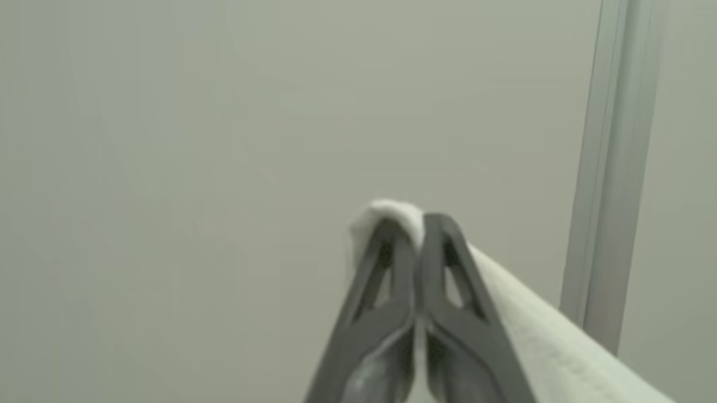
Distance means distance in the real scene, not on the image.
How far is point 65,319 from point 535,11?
38.6 centimetres

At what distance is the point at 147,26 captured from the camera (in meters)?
0.38

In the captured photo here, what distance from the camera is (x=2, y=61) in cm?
37.0

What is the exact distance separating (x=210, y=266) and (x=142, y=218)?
5.2cm

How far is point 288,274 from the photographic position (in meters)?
0.42

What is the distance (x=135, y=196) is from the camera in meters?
0.39

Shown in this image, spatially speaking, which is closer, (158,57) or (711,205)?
(158,57)

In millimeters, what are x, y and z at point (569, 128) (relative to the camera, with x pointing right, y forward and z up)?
(168, 454, 57)

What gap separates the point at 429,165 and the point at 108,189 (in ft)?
0.70

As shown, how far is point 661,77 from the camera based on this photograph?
46.9 cm

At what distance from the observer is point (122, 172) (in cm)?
39.0

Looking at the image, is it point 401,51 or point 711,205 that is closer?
point 401,51

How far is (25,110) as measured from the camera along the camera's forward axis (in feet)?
1.23

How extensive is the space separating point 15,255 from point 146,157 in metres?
0.09

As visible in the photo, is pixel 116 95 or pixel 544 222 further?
pixel 544 222

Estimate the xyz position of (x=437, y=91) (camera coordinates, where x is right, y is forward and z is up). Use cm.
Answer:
(5.8, 42.7, 8.0)

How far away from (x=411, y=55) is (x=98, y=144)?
214mm

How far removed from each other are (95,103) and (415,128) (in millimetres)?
209

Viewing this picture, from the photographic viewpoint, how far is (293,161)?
0.41 meters

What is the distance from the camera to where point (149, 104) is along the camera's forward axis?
1.278 ft

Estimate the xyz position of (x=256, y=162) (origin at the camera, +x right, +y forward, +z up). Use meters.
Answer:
(-0.068, 0.407, 0.026)
